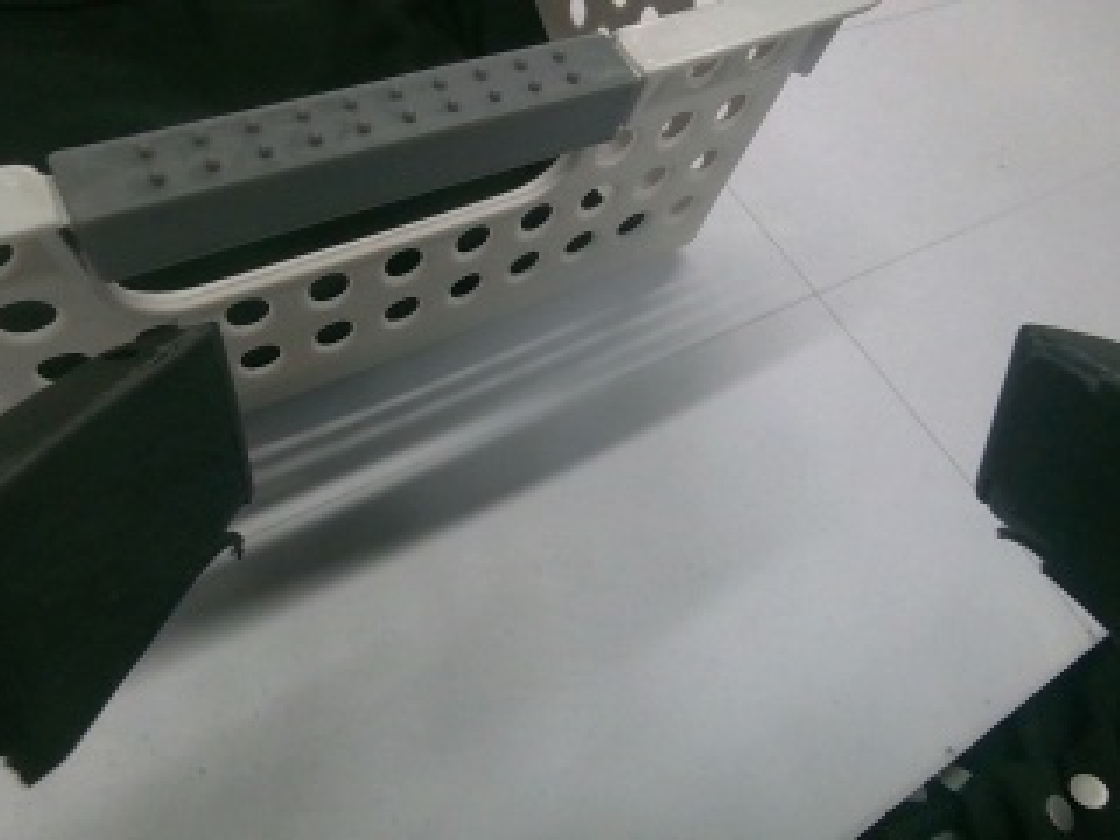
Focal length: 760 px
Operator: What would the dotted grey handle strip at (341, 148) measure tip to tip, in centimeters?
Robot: ~7.8 cm.
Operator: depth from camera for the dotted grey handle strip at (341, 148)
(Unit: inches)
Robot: ~3.8 in.
